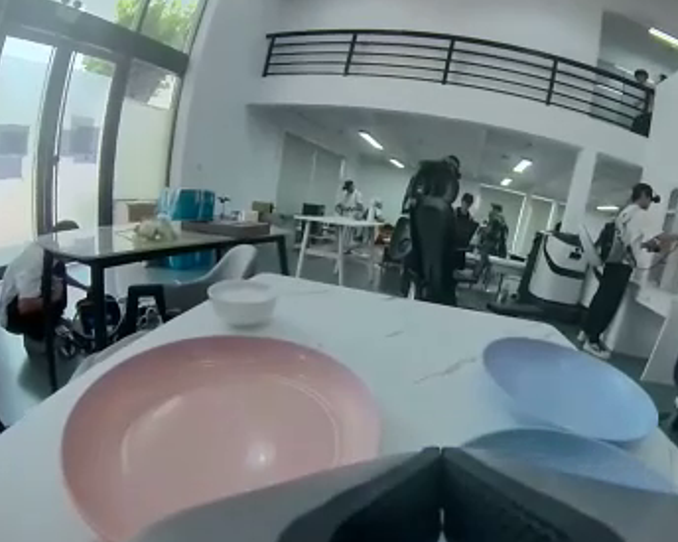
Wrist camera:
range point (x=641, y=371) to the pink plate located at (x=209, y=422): 9.9 feet.
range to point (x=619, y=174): 10.4 feet.
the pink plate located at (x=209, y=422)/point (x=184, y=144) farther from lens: Point (x=184, y=144).
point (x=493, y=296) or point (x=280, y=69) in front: Point (x=493, y=296).
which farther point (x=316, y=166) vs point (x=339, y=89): Point (x=316, y=166).
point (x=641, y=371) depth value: 5.1 feet.
